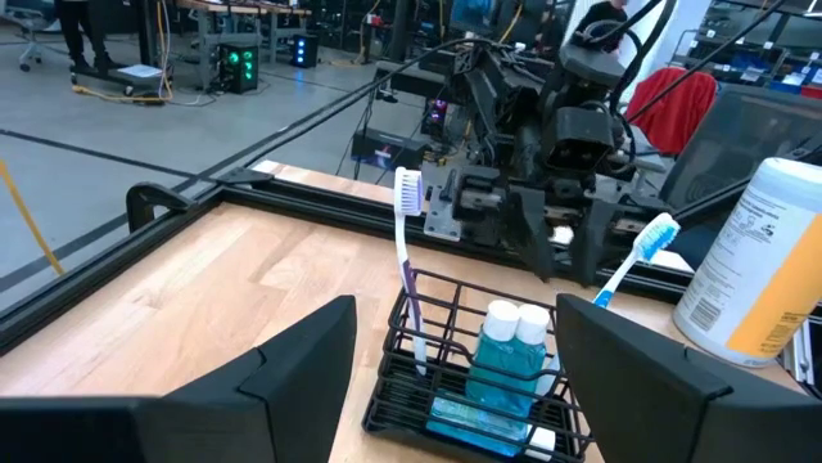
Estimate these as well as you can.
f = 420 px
Operator: I'm trying to aim at the white cap at pixel [504, 313] — tell me the sideways and up/down shift. In centimetres, please. Return JSON. Use signs: + is right and down.
Robot: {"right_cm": 5.2, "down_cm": 9.6}
Operator: Please report the left/right offset of the white toothbrush at pixel [658, 236] from the gripper. In centimetres, please. Return JSON. Positive means right.
Robot: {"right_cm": 14.5}
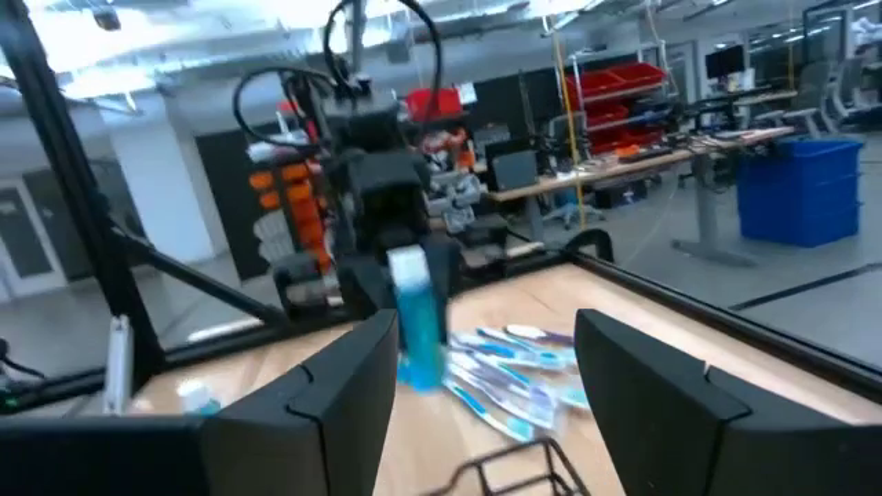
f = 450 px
Operator: I'm trying to aim at the toothbrush at pixel [516, 427] — tell me the sideways and up/down shift. In centimetres, please. Return JSON. Use signs: + is right and down.
Robot: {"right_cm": 5.3, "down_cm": 22.6}
Operator: Please report the left/right offset of the blue bottle at pixel [408, 267] from the gripper. In centimetres, please. Return JSON. Use signs: + is right.
Robot: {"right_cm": -3.3}
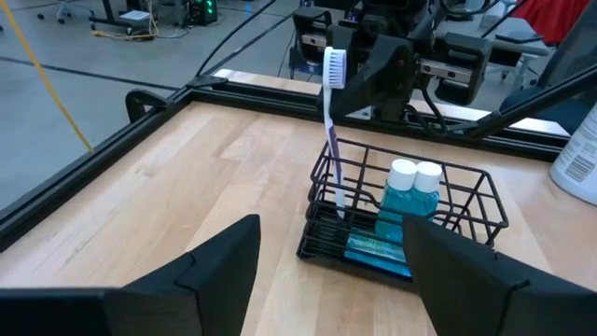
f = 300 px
Operator: I'm trying to aim at the toothbrush — tell me the sideways and up/down shift. In centimetres, please. Return JSON. Use signs: + is right and down.
Robot: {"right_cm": 1.4, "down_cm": -6.0}
Operator: Please report the left/right offset of the white cap at pixel [403, 171] from the gripper. In centimetres, please. Return JSON. Count right as positive.
Robot: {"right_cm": 7.8}
